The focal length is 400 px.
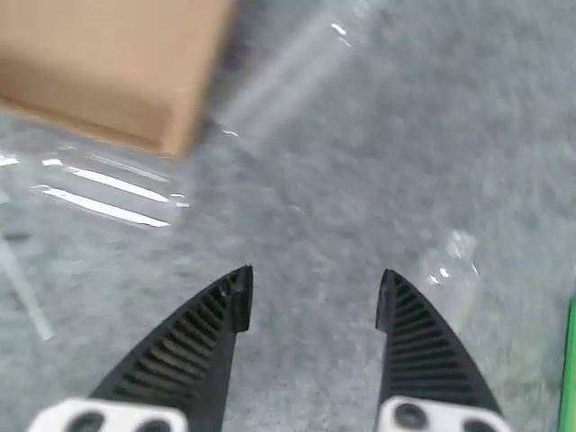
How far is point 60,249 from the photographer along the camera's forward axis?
0.246 meters

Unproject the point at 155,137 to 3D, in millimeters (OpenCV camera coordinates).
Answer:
(-86, -48, 248)

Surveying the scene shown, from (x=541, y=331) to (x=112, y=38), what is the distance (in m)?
0.338

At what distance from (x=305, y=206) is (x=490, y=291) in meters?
0.138

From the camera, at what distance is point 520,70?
252 millimetres

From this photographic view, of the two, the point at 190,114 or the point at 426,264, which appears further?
the point at 426,264

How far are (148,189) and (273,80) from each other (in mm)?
99

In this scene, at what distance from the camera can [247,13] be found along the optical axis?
23.5 centimetres

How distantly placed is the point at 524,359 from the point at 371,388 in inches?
4.30

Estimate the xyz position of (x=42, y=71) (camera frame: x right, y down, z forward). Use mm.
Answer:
(-150, -86, 240)

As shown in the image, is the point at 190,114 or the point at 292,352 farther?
the point at 292,352

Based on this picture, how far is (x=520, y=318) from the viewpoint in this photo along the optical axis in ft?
0.916

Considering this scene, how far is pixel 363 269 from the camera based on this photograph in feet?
0.869

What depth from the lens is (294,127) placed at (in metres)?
0.246

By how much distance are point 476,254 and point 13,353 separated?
11.91 inches

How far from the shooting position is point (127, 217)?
0.808 ft

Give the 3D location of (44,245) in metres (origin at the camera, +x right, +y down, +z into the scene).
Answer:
(-0.151, 0.017, 0.245)

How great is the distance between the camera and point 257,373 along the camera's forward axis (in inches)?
10.63

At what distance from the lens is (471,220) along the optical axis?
26.5cm

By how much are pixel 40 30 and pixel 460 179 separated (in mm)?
270

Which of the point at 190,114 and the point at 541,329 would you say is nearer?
the point at 190,114
